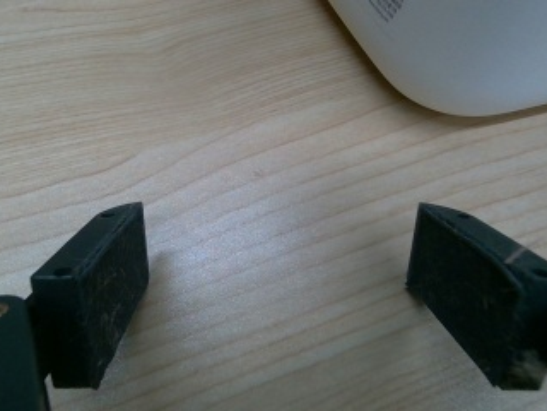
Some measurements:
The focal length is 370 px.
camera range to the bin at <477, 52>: 148 mm.
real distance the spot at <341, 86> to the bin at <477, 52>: 59 mm.
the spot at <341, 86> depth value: 186 mm.
